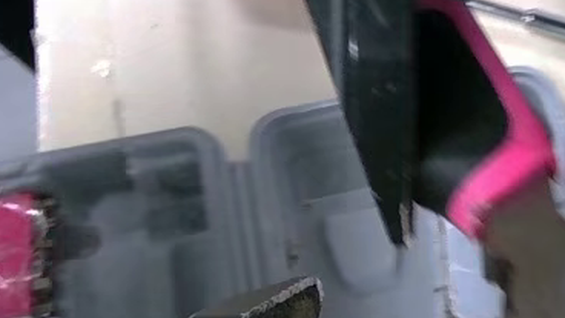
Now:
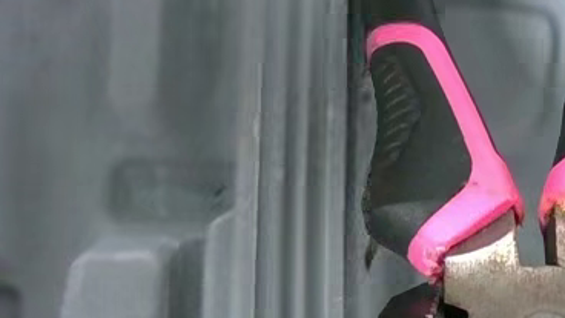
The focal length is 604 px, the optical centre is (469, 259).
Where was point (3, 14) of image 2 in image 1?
[93, 281]
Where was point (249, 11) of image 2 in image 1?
[225, 246]
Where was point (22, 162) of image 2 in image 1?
out of view
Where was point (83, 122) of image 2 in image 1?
out of view
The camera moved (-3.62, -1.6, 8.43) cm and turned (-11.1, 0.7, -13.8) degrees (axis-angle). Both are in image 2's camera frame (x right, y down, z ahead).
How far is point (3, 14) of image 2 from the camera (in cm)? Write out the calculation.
Same point in image 1: (93, 281)
Lens distortion: small
Without the rotation = (93, 281) rotated by (11.1, -0.7, 13.8) degrees = (93, 69)
Shift in x = 93 − 3 = 90 px
Pixels from centre = 93 − 469 = -376 px
Depth = (focal length × move right − pixels from centre × move ahead) / shift = (604 × (-3.62) − (-376) × 8.43) / 90 = (-2186.48 − (-3169.68)) / 90 = 983.2 / 90 = 10.9 cm
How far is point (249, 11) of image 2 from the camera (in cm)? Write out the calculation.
Same point in image 1: (225, 246)
Lens distortion: small
Without the rotation = (225, 246) rotated by (11.1, -0.7, 13.8) degrees = (233, 66)
Shift in y = 66 − 11 = 55 px
Pixels from centre = 66 − 259 = -193 px
Depth = (focal length × move down − pixels from centre × move ahead) / shift = (604 × (-1.6) − (-193) × 8.43) / 55 = (-966.4 − (-1626.99)) / 55 = 660.59 / 55 = 12.0 cm
